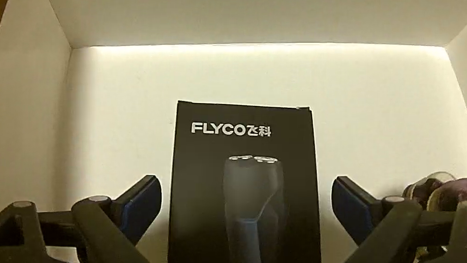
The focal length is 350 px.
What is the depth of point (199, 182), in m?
0.174
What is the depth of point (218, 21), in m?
0.240
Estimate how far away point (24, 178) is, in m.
0.150
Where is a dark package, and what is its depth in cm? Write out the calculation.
Pixel: (244, 201)
Endpoints: (171, 190), (317, 190)
Span in pixels = 317 − 171 = 146 px
Real span ≈ 7.7 cm
Distance = focal length × real span / span in pixels = 350 × 7.7 / 146 = 18.5 cm
